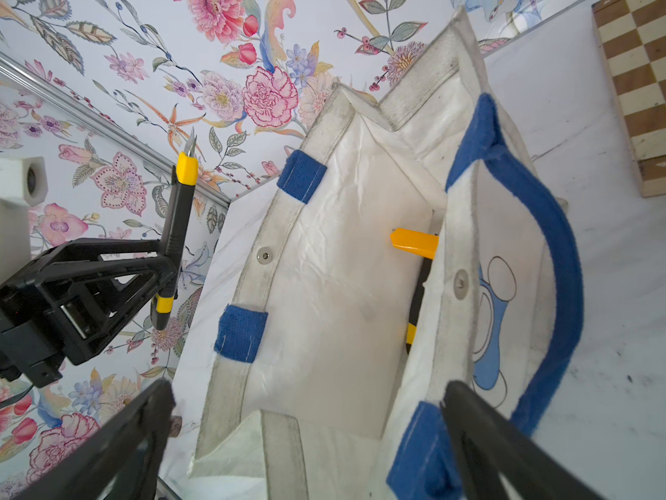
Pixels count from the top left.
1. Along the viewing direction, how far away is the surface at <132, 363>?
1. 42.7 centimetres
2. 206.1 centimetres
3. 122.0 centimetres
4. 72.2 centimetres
4.
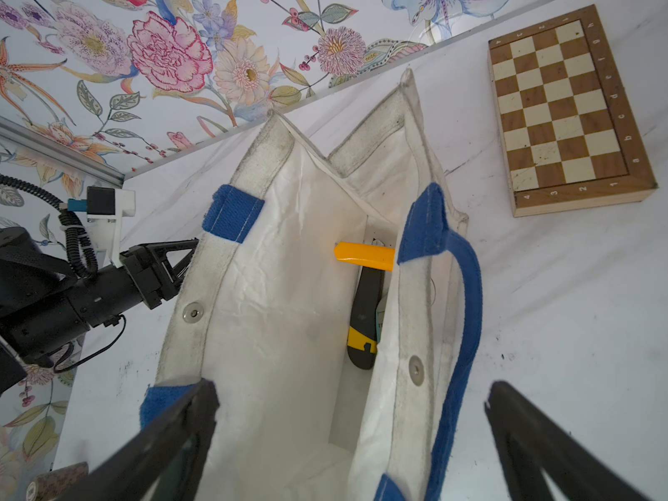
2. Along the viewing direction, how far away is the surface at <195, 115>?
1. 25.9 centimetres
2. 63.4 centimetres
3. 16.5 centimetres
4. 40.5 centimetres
2.
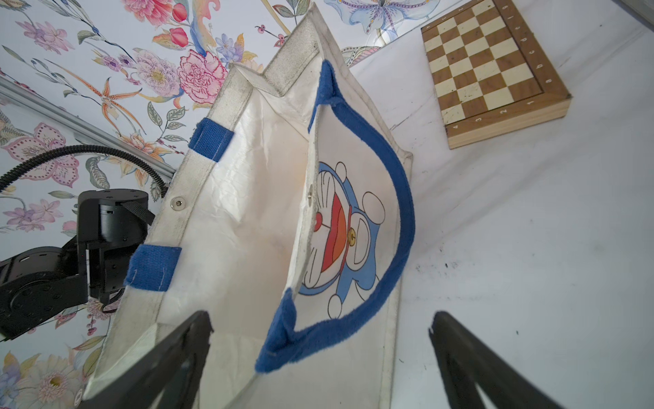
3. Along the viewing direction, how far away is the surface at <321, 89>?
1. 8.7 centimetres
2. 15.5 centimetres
2.
